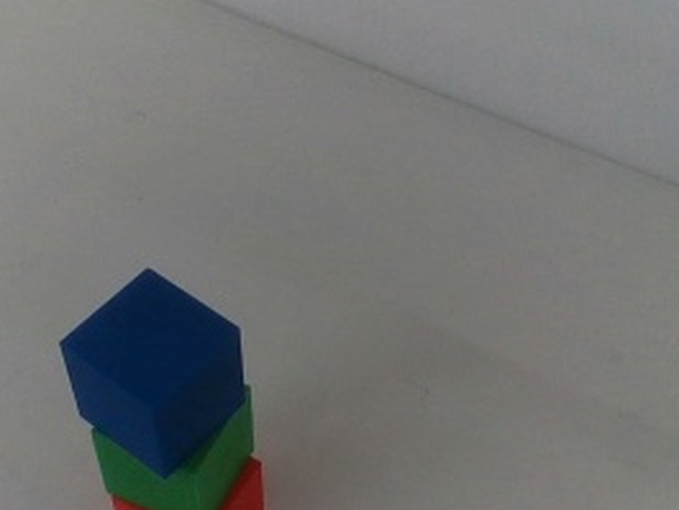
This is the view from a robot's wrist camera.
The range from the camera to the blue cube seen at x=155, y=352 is 43.8 cm.
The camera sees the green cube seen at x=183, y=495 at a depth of 48.1 cm.
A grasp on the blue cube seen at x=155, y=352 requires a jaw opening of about 6.7 cm.
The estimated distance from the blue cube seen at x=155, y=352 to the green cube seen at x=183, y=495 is 7.4 cm.
